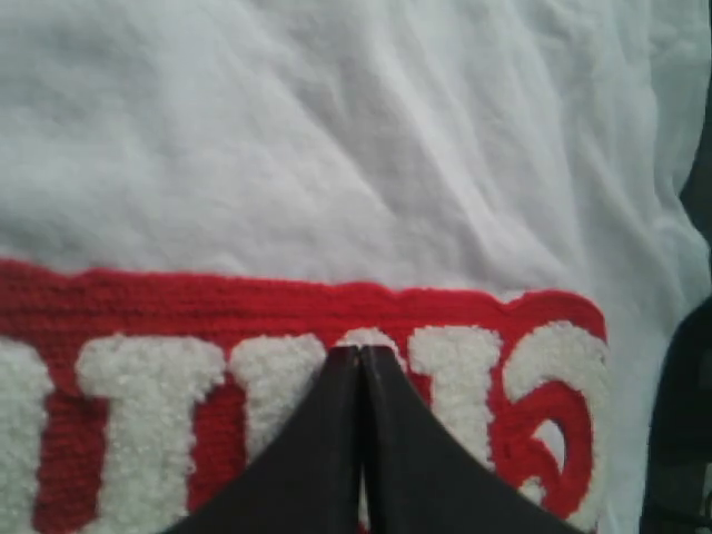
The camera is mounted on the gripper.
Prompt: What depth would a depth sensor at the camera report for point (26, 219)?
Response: 8.7 centimeters

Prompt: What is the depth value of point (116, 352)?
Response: 9.4 centimeters

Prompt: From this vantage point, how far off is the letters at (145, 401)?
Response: 9.5 centimeters

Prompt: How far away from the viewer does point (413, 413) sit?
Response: 8.8 centimeters

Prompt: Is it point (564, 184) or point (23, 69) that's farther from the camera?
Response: point (564, 184)

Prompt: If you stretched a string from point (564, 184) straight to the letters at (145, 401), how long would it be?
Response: 13.5 centimeters

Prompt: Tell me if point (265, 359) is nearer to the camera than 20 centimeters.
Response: yep

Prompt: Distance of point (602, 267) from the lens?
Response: 18.2 centimeters

